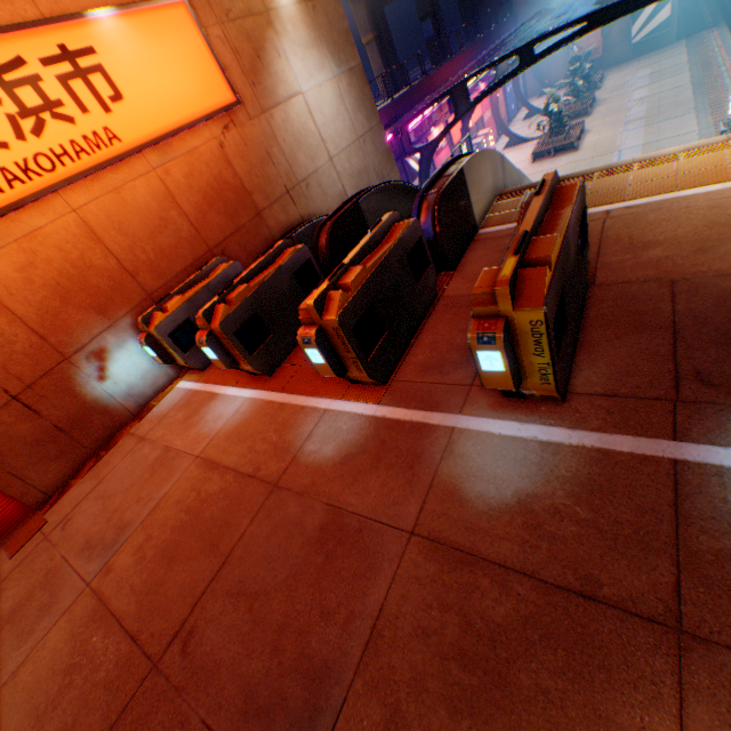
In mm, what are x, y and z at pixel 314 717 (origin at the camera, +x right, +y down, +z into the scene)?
(-292, 2024, 2100)

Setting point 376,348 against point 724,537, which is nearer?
point 724,537

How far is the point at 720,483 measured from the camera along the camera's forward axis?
83.7 inches

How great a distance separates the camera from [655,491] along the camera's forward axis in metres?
2.23

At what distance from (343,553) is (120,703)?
189 centimetres

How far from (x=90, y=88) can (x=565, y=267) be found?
6776mm

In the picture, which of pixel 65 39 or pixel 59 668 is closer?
pixel 59 668

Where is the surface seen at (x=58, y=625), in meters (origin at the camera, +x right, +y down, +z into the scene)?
(-2.85, 2.42, 3.40)

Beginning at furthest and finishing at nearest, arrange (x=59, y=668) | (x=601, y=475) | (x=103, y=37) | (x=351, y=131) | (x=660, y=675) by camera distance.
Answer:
(x=351, y=131), (x=103, y=37), (x=59, y=668), (x=601, y=475), (x=660, y=675)

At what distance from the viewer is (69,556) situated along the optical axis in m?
4.08

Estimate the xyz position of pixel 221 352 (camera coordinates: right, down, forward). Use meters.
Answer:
(-1.89, -0.17, 4.79)

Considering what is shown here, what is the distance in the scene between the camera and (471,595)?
222 cm

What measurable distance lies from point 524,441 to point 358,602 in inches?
65.9

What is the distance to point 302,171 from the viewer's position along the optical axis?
8.68 meters

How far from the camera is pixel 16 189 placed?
4.64 meters

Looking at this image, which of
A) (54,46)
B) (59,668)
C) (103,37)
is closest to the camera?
(59,668)

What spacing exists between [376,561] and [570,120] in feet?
117

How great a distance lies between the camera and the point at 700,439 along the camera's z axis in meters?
2.34

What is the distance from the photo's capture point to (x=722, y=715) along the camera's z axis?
1536mm

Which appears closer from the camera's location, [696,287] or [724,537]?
[724,537]

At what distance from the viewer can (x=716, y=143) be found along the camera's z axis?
4887mm

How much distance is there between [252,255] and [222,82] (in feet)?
10.1

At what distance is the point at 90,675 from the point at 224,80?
28.6 ft
